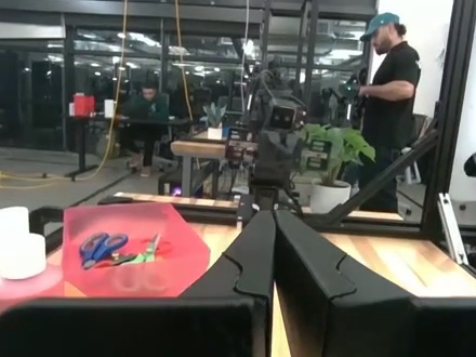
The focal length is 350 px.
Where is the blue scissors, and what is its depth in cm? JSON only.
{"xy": [96, 249], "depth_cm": 57.9}
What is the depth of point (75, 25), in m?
4.40
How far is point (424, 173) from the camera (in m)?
0.76
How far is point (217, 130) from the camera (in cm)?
240.2
